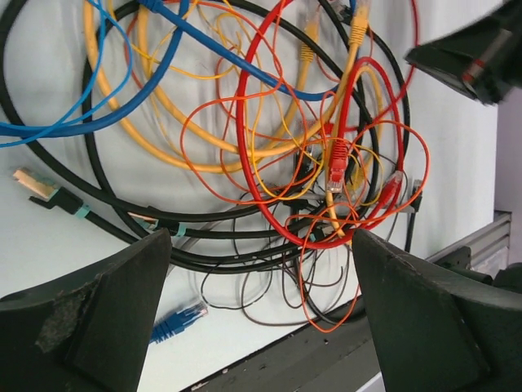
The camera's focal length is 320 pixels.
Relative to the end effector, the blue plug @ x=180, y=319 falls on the left.
